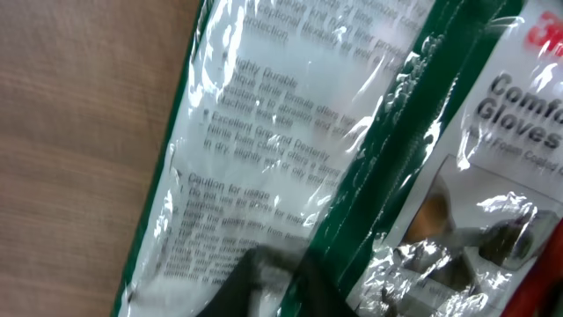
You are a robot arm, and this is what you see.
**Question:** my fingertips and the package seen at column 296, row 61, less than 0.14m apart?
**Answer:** Yes

